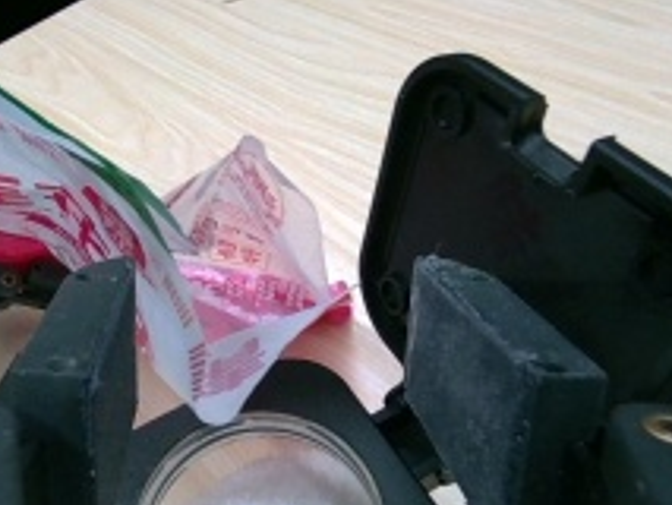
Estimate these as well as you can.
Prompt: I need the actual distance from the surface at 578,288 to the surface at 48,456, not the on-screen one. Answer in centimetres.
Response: Around 8.9 centimeters, point to point.

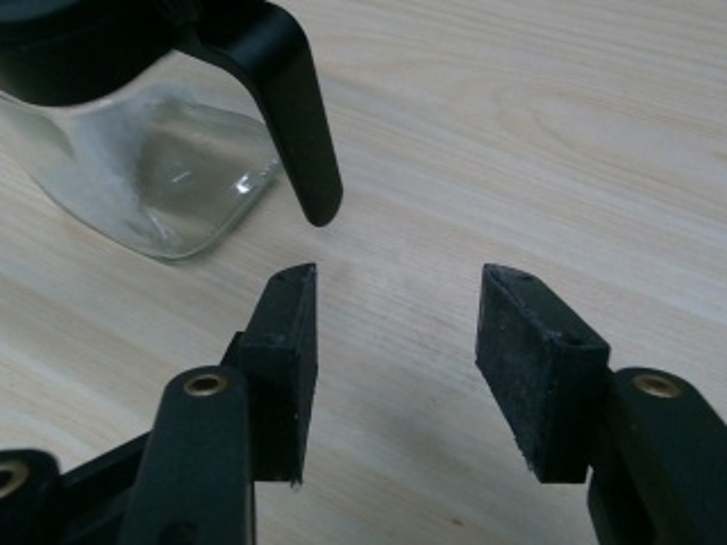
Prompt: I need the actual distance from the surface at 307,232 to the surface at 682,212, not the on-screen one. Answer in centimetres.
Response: Around 12.5 centimeters, point to point.

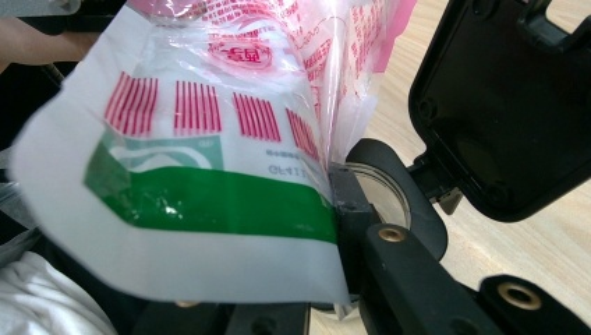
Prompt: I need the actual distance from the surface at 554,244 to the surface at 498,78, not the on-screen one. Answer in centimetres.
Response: Around 15.4 centimeters, point to point.

